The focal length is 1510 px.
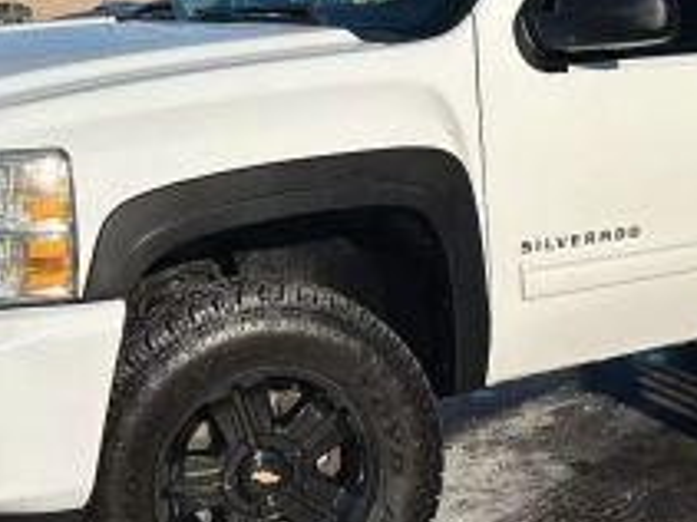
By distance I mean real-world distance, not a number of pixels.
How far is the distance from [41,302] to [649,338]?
72.2 inches

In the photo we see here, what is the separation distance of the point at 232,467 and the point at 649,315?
1309 millimetres

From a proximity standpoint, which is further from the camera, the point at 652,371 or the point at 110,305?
the point at 652,371

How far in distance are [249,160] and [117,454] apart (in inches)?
28.3

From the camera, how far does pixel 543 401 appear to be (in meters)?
5.88

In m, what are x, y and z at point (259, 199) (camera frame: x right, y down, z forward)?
(-0.20, -0.14, 3.54)

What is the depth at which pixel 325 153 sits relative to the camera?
11.8ft

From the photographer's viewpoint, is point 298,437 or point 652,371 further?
point 652,371

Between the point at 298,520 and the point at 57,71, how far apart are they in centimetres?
123

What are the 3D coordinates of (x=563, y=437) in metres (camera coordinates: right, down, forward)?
(0.77, 0.63, 5.41)

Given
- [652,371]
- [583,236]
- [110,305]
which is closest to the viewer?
[110,305]

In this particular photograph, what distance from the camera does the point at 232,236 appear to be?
3.66m

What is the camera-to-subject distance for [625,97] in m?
4.07

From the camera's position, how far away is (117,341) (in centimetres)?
336

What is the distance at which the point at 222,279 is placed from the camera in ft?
12.3

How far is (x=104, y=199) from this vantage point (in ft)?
10.9

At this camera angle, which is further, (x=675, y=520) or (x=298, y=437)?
(x=675, y=520)

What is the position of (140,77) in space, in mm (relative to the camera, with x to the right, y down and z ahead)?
(-487, -433, 3578)

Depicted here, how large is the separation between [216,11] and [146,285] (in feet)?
4.50

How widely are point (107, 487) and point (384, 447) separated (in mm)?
701

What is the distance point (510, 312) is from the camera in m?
3.98

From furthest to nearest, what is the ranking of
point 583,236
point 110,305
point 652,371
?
point 652,371, point 583,236, point 110,305

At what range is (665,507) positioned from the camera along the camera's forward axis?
468 cm
